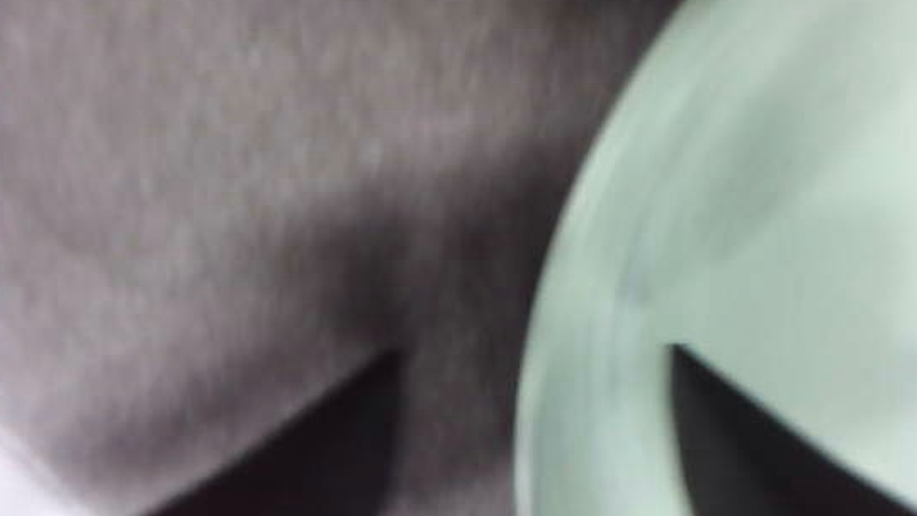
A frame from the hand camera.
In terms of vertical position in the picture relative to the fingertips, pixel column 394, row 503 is further down.
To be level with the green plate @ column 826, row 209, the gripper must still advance 1.8 cm.
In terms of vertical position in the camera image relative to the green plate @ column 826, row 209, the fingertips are further down.
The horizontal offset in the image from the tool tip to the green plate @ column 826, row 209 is 5.0 cm right.
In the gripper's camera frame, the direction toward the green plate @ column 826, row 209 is up.
